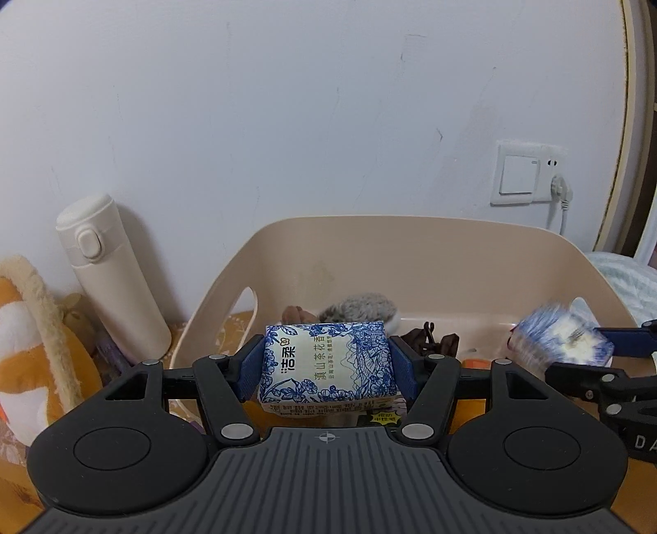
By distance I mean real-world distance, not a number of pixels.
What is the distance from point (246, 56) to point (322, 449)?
277 mm

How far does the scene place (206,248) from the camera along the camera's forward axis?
0.301 m

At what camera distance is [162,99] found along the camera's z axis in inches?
8.25

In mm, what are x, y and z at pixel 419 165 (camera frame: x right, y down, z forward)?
(99, -112, 308)

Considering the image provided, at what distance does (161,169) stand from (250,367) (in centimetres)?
22.2

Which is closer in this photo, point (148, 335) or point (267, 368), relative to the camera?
point (267, 368)

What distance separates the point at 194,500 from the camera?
0.126 feet

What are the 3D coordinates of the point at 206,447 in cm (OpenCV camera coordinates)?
(-2.6, 3.8, 5.4)

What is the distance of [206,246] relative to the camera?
0.986 ft

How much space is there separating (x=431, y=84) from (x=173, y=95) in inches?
9.74

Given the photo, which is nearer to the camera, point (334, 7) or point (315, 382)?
point (315, 382)

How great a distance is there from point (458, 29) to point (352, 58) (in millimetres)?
129

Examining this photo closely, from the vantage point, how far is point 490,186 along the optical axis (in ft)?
1.122

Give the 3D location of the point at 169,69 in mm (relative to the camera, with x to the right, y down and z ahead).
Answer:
(-137, -172, 197)

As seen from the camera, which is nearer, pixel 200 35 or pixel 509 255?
pixel 200 35

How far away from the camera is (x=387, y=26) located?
8.55 inches

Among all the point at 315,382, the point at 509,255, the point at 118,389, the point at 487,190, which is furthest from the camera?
the point at 487,190

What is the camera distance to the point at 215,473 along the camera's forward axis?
0.046 meters

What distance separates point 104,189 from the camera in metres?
0.235

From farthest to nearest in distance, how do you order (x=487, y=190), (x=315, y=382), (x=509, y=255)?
(x=487, y=190) > (x=509, y=255) > (x=315, y=382)

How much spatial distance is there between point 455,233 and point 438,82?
0.160m

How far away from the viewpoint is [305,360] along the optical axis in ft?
0.435

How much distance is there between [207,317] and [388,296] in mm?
182
